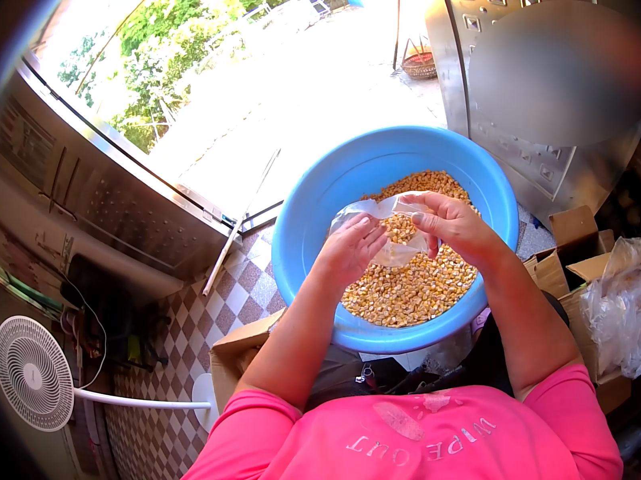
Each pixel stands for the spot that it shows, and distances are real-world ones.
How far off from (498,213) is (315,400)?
429 mm

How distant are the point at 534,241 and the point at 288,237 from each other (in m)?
0.83

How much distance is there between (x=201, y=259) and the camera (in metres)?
1.42

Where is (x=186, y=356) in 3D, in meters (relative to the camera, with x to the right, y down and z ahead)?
(-0.824, 0.685, 1.204)

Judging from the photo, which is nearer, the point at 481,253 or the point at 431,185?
the point at 481,253

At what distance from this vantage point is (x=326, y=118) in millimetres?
1973

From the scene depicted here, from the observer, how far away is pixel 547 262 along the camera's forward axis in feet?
1.26

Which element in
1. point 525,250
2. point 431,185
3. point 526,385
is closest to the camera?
point 526,385

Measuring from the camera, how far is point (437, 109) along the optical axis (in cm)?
135.6

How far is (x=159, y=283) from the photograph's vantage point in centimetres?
143.1

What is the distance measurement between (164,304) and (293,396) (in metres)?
1.65

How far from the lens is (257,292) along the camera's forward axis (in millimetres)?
1143

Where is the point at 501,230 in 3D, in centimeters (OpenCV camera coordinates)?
(29.0, -1.8, 31.8)

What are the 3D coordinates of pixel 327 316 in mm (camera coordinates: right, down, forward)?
(9, 112, 348)

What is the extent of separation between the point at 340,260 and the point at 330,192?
25.8 cm

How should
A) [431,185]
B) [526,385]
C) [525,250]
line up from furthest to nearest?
1. [525,250]
2. [431,185]
3. [526,385]

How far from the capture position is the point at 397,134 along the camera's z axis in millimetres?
470

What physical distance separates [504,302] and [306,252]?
0.40 meters

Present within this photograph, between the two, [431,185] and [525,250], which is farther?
[525,250]

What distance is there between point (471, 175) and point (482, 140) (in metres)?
0.44

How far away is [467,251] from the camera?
9.84 inches

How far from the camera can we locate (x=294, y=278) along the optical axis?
1.516 feet
